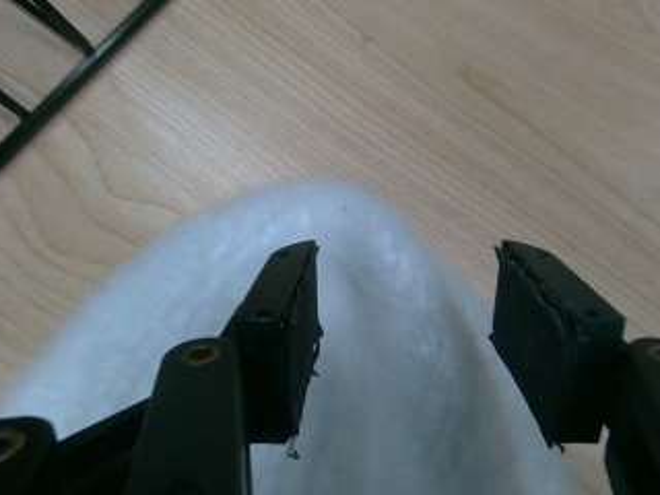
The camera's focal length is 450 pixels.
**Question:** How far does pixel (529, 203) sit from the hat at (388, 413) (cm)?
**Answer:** roughly 8.4 centimetres

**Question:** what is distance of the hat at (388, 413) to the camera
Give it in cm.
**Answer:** roughly 13.7 centimetres

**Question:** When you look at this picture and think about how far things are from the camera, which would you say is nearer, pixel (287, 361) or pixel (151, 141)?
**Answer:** pixel (287, 361)

